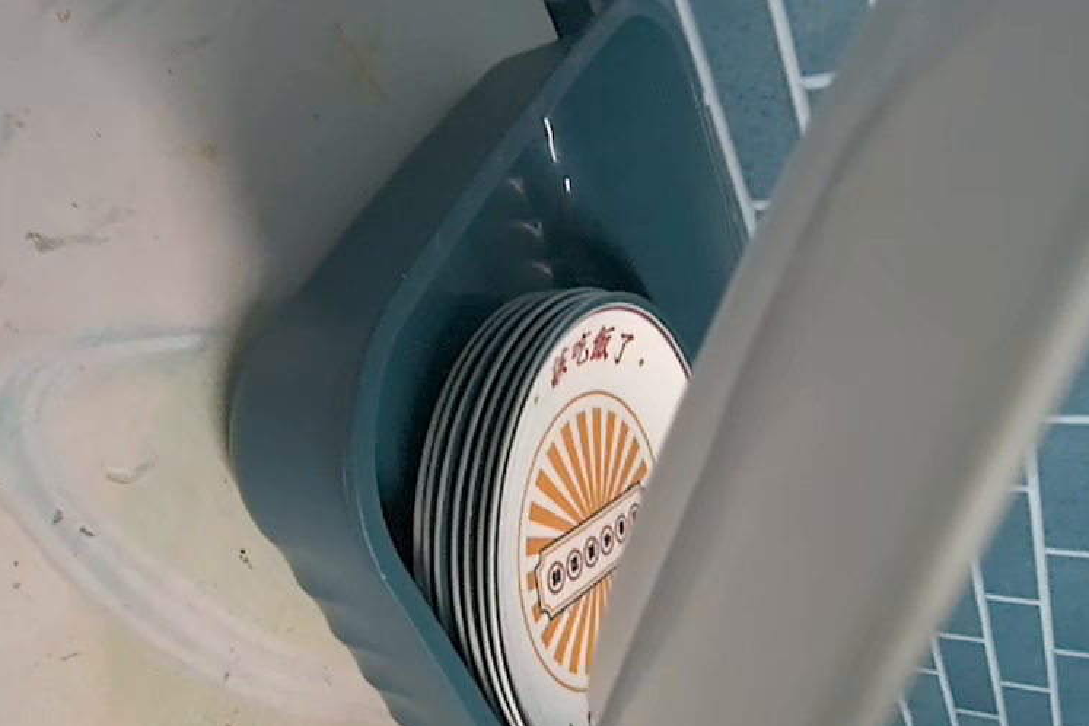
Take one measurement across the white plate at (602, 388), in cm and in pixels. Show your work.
Real size ≈ 14.1 cm
Opposite edges: (514, 697), (621, 298)
Apparent size = √((621 − 514)² + (697 − 298)²) = 413 px
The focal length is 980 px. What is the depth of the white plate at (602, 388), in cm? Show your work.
Depth = focal length × real size / apparent size = 980 × 14.1 / 413 = 33.5 cm
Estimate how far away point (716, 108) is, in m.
0.472
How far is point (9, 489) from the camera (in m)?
0.240
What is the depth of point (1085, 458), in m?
0.564
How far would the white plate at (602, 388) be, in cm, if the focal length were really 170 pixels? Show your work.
Depth = focal length × real size / apparent size = 170 × 14.1 / 413 = 5.8 cm
